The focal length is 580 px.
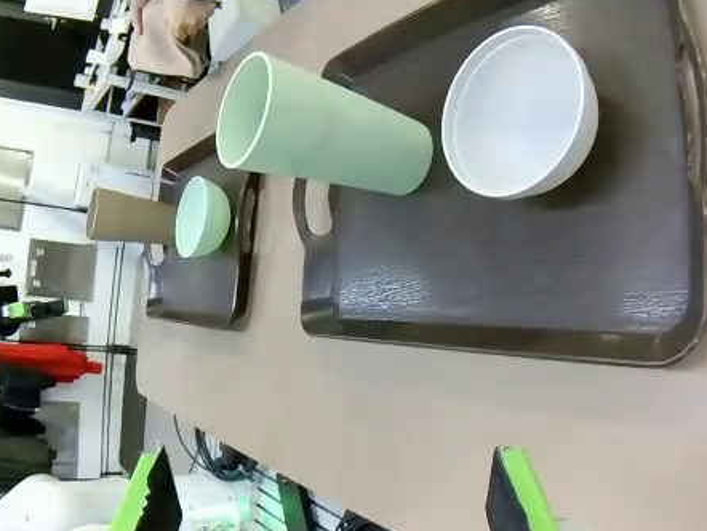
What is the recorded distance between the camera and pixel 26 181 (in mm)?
3994

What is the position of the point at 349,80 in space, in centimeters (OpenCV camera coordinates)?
(-0.3, -19.4, 58.9)

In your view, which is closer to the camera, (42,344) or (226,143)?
(226,143)

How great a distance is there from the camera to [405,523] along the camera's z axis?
449 millimetres

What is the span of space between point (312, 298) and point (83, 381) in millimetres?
4265

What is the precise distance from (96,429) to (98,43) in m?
2.934

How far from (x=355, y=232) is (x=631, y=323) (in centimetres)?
29.4

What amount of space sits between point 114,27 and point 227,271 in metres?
2.736

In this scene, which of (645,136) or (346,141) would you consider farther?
(346,141)

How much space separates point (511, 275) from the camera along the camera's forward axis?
397 millimetres

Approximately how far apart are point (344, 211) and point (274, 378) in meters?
0.216

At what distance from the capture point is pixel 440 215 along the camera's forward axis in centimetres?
46.1

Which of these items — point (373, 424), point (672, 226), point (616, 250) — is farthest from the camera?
point (373, 424)

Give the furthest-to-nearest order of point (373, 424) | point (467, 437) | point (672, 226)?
point (373, 424) > point (467, 437) > point (672, 226)

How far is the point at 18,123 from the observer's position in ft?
12.973

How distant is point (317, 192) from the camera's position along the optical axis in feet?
2.047

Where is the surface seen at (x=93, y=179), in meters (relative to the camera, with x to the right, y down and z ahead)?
(-2.057, -0.705, 4.280)

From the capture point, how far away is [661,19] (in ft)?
1.032

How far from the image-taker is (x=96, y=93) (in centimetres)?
307.9

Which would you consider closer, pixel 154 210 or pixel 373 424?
pixel 373 424

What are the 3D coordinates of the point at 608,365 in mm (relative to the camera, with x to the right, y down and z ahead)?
(144, 54, 303)

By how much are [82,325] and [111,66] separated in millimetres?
2240

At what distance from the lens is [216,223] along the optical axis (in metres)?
0.743
